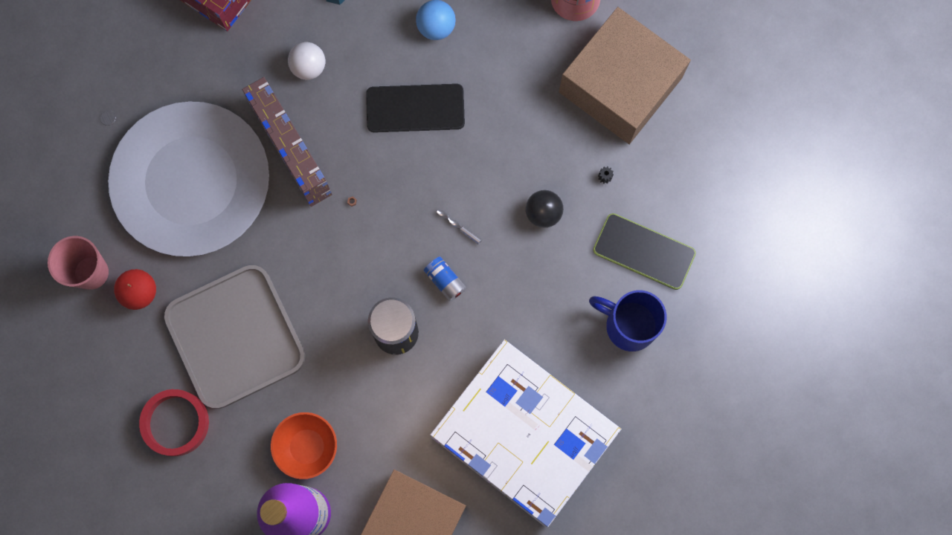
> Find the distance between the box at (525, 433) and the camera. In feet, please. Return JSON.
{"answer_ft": 5.8}
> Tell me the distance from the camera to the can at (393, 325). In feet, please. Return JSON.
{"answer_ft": 5.7}
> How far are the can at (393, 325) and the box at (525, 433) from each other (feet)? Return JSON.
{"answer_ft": 0.8}
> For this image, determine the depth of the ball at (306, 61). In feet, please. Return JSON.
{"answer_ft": 6.2}
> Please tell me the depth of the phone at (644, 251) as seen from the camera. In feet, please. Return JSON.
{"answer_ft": 6.2}
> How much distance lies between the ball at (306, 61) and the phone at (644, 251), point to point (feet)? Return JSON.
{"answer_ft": 1.9}
